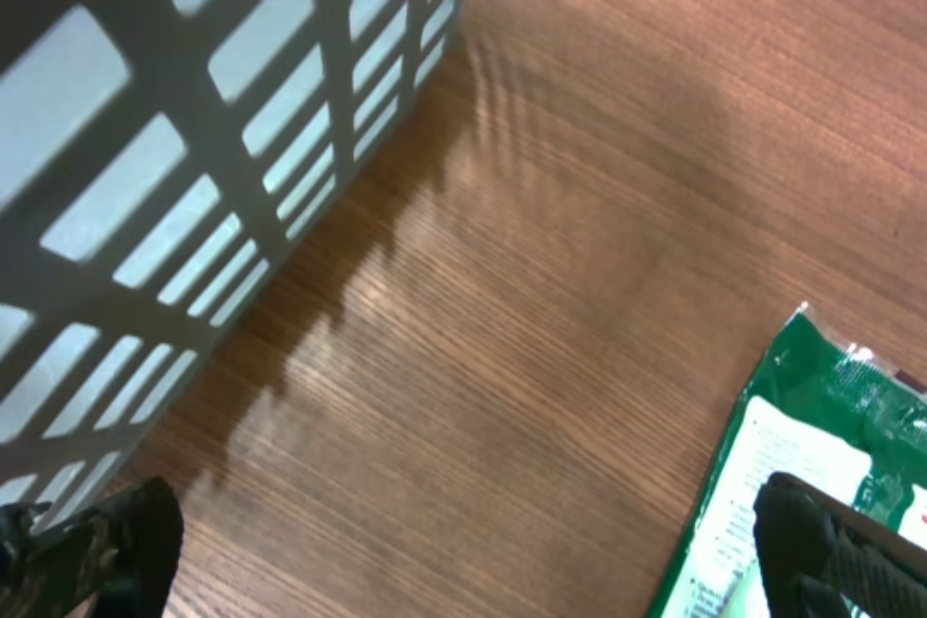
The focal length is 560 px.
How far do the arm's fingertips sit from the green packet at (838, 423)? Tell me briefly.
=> About 20.4cm from the green packet at (838, 423).
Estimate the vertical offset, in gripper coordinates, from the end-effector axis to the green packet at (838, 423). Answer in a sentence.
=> Go 7.1cm down.
